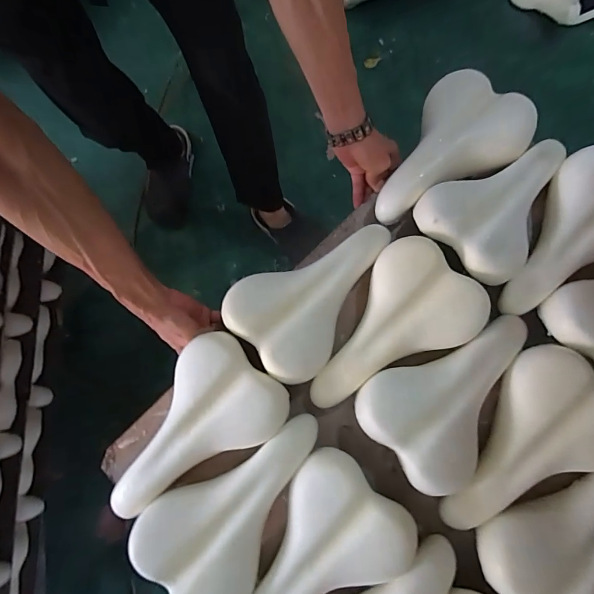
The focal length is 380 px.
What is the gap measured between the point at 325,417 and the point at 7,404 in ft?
1.947

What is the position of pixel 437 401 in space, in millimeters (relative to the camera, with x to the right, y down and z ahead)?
(177, 132, 476)

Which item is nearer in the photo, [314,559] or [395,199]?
[314,559]

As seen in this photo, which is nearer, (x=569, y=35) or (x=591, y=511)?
(x=591, y=511)

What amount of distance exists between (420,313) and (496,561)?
0.296 m

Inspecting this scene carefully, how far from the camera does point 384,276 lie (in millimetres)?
509

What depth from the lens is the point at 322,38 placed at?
0.438 m

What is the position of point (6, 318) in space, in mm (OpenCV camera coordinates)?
(-533, 41, 718)

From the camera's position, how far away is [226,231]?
111.2cm

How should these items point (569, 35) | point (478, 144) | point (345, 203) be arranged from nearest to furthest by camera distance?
point (478, 144)
point (345, 203)
point (569, 35)

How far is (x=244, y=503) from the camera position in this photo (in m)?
0.455

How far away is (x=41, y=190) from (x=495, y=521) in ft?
2.023

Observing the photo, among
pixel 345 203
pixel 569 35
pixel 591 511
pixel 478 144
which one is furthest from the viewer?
pixel 569 35

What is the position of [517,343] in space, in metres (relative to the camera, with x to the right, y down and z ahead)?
(0.291, 0.062, 0.496)

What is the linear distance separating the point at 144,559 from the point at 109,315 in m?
0.727

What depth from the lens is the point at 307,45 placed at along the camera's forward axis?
449 mm

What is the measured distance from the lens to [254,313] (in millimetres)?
500

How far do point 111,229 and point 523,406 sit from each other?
0.540 meters

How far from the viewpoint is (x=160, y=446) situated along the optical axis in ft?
1.584

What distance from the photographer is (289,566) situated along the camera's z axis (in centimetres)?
44.7

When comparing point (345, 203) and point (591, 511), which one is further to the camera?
point (345, 203)

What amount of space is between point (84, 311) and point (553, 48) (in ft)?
5.387

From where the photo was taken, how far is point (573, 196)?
509mm
